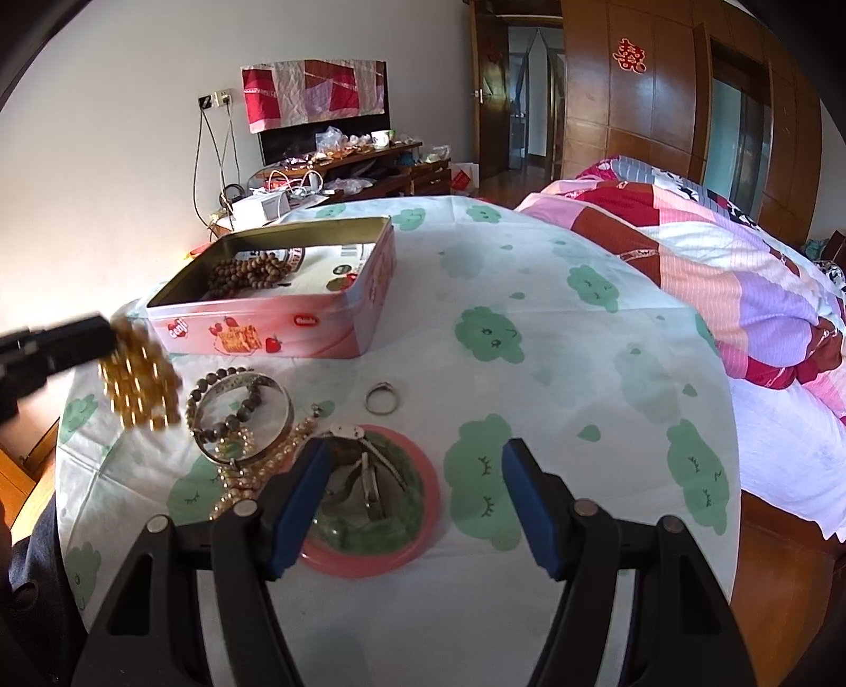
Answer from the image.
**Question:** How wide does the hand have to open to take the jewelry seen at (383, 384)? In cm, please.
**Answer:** approx. 2.0 centimeters

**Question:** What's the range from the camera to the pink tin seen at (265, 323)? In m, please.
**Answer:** approx. 0.195 meters

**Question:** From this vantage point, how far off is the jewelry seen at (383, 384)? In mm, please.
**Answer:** approx. 190 millimeters

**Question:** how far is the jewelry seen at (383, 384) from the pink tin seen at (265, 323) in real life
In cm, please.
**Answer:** approx. 8.7 centimeters

